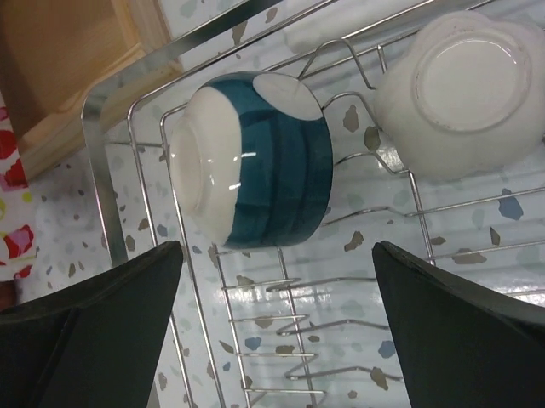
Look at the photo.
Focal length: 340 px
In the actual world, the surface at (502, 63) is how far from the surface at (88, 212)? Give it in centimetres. 41.3 cm
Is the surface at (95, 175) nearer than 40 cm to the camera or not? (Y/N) Y
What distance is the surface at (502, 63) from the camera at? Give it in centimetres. 16.0 cm
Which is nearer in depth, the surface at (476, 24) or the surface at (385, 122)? the surface at (476, 24)
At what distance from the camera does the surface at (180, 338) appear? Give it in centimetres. 34.6 cm
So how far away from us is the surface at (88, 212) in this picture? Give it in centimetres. 39.2 cm
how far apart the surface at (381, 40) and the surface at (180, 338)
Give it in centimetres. 33.0 cm
